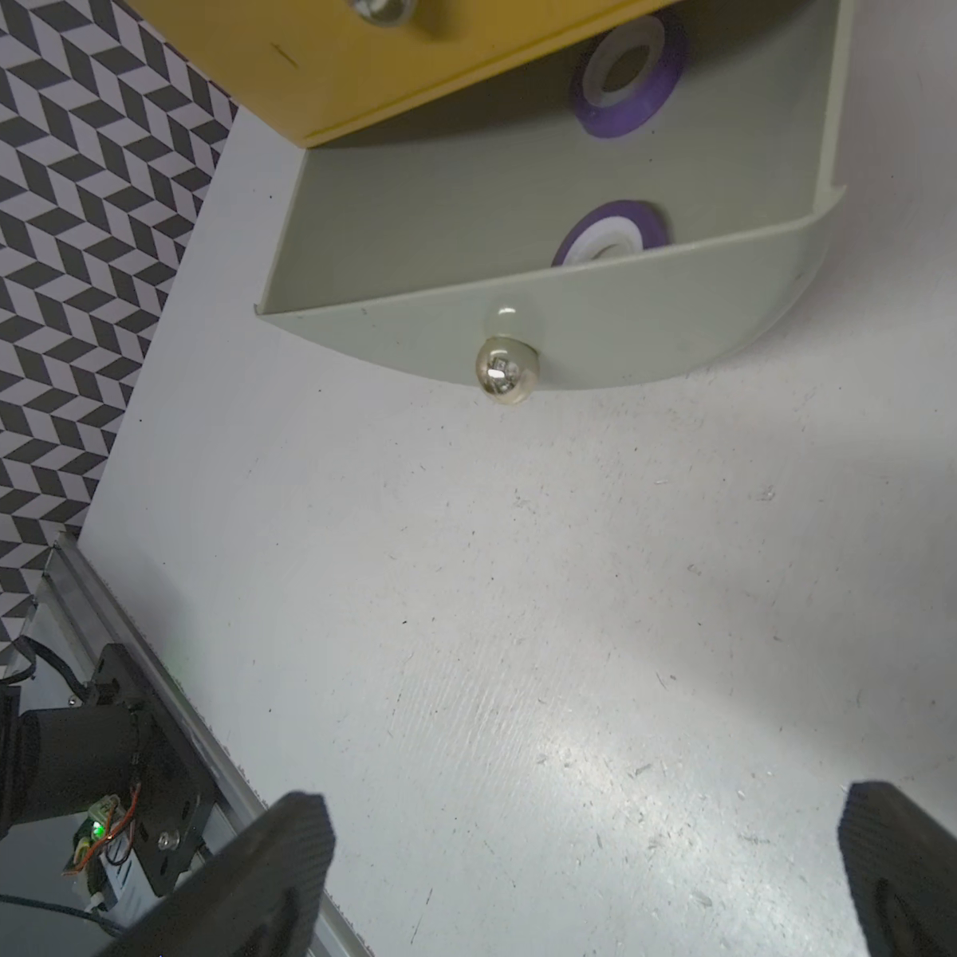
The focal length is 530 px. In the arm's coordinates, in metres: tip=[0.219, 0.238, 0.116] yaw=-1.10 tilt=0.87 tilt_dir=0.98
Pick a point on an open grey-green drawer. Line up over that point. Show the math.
Open grey-green drawer: pixel (657, 332)
Where the gripper would land: (710, 733)
Offset right in the picture ≈ 0.007 m (as if seen from straight overhead; perspective puts the point's pixel left of the landing spot)
Offset up in the picture ≈ 0.110 m
Picture right, in the arm's axes = (cos(yaw), sin(yaw)) = (cos(-1.10), sin(-1.10)) = (0.454, -0.891)
Picture up, in the arm's axes = (-sin(yaw), cos(yaw)) = (0.891, 0.454)
Move = offset right · picture right + offset up · picture up = 0.007 · (0.454, -0.891) + 0.110 · (0.891, 0.454) = (0.101, 0.044) m
Target = tip + move = (0.219, 0.238) + (0.101, 0.044) = (0.320, 0.282) m
Length of the move = √(0.101² + 0.044²) = 0.110 m
Lined up already (within 0.02 m)? 0.110 ≥ 0.02, so no
